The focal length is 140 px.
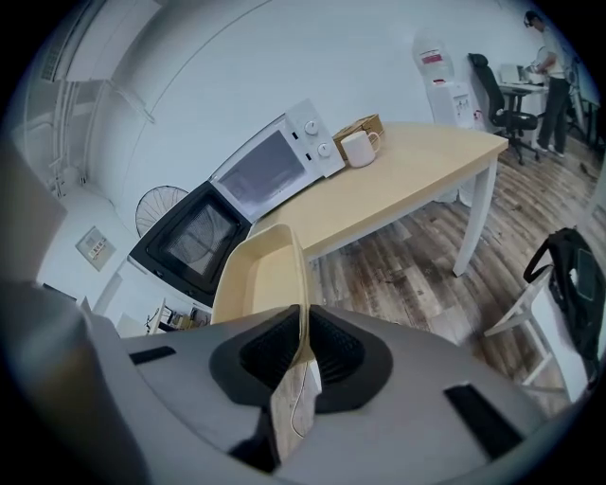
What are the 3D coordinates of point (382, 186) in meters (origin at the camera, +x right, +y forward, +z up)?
(0.187, 0.309, 0.125)

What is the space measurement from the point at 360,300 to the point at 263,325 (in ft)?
3.334

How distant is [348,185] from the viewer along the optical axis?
397mm

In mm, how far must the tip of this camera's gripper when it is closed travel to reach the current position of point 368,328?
58

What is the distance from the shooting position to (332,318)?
8.3cm

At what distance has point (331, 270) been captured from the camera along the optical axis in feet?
3.996

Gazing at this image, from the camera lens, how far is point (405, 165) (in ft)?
1.012

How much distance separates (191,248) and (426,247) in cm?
132.5

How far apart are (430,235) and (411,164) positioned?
942 mm

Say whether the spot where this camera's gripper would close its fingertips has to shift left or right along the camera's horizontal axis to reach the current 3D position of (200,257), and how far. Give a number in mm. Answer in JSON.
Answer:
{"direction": "left", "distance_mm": 282}

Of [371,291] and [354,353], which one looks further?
[371,291]

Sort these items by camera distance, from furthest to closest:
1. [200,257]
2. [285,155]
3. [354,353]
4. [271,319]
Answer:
[285,155], [200,257], [271,319], [354,353]

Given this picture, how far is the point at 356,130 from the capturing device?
44.6 cm

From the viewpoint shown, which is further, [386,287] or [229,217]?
[386,287]

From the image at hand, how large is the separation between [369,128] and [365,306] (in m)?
1.002

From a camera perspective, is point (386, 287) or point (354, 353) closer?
point (354, 353)

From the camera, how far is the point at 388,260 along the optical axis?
990mm

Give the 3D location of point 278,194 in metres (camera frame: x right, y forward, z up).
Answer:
(-0.098, 0.544, 0.171)

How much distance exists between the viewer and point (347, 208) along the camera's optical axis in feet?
1.078

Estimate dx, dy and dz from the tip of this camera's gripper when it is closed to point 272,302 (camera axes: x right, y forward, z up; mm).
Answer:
(-34, 67, -30)

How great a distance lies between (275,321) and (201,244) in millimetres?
404

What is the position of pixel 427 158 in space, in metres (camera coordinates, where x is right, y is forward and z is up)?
(0.324, 0.278, 0.209)

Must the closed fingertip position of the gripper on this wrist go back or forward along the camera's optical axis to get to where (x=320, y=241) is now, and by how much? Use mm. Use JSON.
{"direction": "forward", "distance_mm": 199}

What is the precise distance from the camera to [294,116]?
13.70 inches

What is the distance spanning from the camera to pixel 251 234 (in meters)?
0.549

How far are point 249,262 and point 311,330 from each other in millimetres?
161

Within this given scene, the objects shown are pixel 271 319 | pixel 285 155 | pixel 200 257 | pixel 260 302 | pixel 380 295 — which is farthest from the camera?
pixel 380 295
